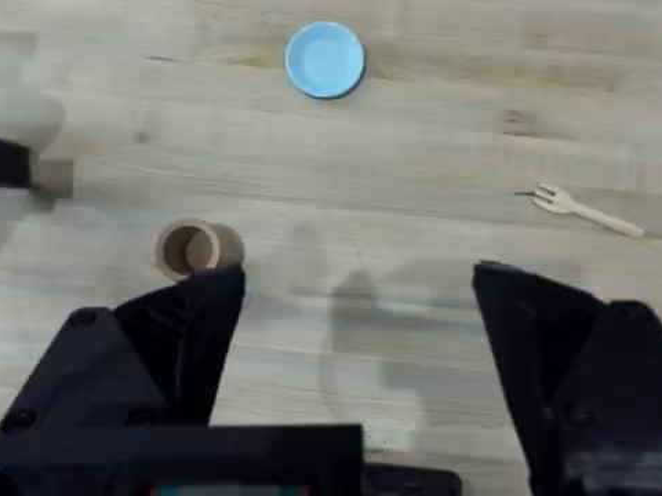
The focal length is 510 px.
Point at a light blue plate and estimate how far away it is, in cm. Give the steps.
Position in the image: (326, 50)
Edge pixels: (286, 59), (364, 59)
Size in the image = 364 − 286 = 78 px
Actual size ≈ 7.9 cm
Depth = focal length × actual size / size in the image = 510 × 7.9 / 78 = 51.7 cm
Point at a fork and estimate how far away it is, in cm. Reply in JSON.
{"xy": [552, 199], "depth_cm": 50.0}
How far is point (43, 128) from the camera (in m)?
0.513
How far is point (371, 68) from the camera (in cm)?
51.5
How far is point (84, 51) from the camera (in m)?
0.519
